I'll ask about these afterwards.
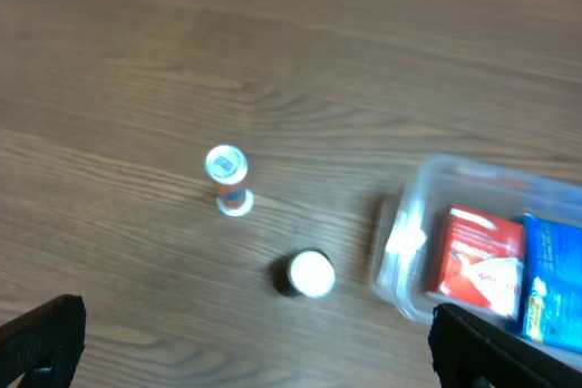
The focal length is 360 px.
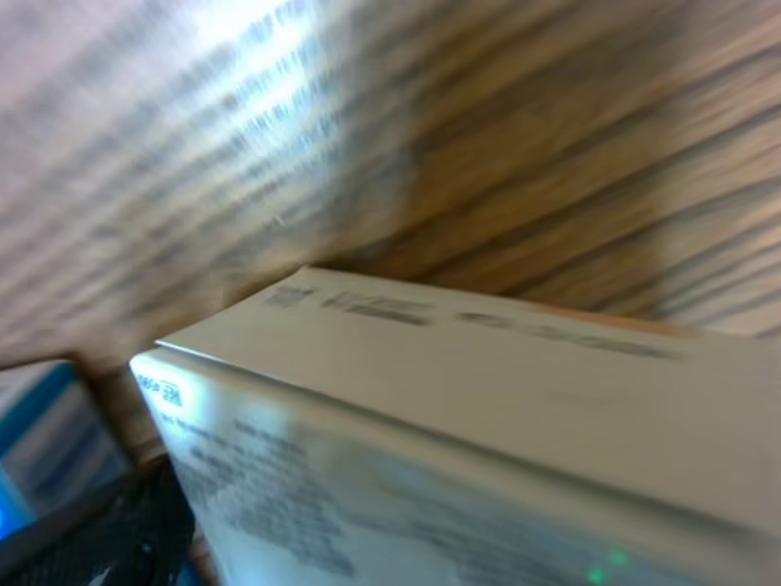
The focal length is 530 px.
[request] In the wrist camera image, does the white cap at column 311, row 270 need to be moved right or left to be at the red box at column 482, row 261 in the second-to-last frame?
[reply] right
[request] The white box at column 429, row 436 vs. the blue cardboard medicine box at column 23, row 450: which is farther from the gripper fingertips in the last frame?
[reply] blue cardboard medicine box
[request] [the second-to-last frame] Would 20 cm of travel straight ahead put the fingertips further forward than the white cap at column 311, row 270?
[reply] Yes.
